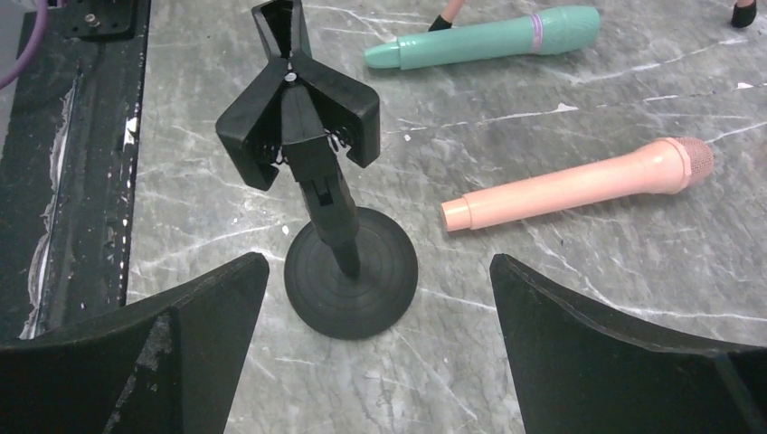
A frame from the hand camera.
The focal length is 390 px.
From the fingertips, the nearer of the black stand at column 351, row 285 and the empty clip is the empty clip.
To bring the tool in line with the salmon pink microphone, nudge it right.
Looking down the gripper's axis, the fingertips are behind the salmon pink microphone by 15 centimeters.
